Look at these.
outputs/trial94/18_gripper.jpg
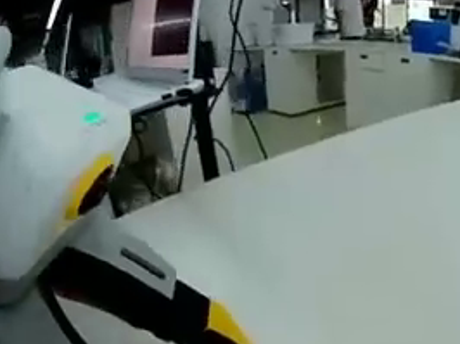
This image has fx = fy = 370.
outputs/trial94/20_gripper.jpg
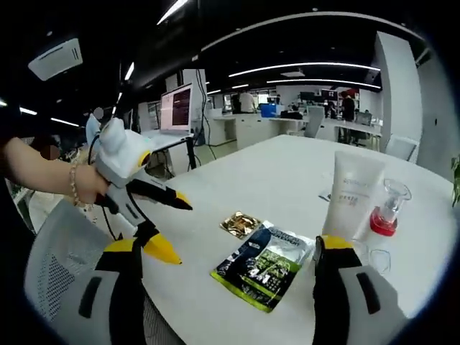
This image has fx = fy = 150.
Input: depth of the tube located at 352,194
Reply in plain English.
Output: It's 11.6 centimetres away.
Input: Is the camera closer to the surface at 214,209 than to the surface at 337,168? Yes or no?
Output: No
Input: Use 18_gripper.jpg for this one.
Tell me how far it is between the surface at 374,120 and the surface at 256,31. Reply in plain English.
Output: My estimate is 194.6 centimetres.
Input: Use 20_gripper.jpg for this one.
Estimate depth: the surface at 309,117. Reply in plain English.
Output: Looks like 201.4 centimetres.
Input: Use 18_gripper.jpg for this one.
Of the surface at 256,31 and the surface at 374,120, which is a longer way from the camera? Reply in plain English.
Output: The surface at 256,31, it's more distant.
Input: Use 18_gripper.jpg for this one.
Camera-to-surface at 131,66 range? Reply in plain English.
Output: It's 76.4 centimetres away.
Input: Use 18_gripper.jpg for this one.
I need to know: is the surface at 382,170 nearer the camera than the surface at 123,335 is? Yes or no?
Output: No
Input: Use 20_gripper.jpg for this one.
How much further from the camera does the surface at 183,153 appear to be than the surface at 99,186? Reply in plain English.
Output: Depth difference is 201.6 centimetres.
